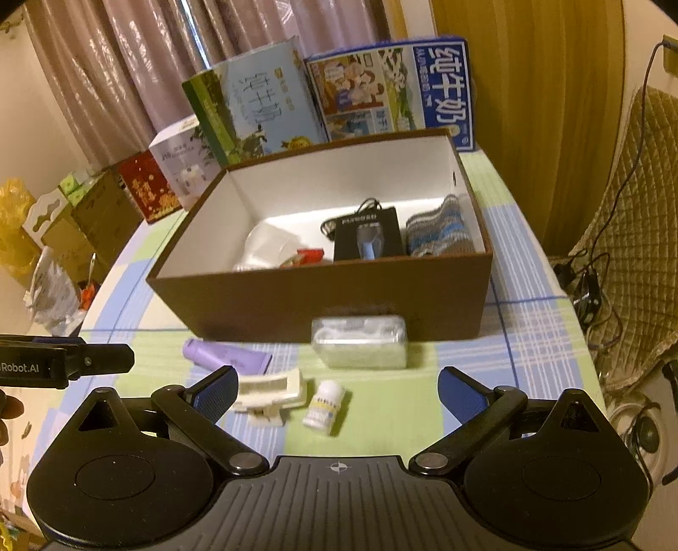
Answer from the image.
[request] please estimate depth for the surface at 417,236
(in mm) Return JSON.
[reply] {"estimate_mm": 373}
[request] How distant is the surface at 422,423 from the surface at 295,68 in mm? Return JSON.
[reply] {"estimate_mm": 527}
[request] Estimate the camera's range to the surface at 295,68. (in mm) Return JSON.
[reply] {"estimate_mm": 417}
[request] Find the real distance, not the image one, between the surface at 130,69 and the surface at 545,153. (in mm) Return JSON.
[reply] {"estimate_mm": 1790}
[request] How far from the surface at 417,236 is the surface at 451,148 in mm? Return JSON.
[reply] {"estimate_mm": 124}
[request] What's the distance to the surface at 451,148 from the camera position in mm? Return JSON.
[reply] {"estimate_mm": 349}
